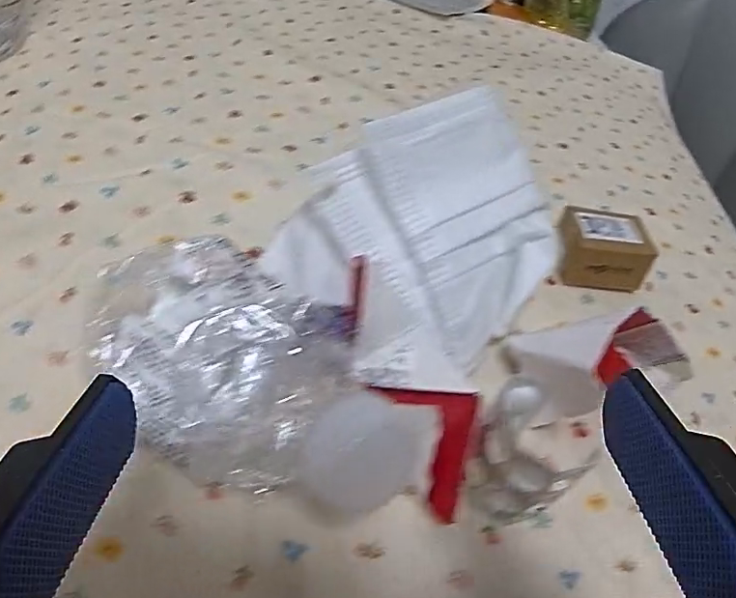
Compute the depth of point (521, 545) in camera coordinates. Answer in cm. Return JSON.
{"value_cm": 18.3}
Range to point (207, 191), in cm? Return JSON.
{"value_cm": 27.4}
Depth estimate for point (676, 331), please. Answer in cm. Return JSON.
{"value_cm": 27.8}
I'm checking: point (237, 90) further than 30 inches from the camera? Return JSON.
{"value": false}
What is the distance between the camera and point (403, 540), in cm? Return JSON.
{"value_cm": 17.7}
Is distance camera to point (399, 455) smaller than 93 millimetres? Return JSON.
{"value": false}
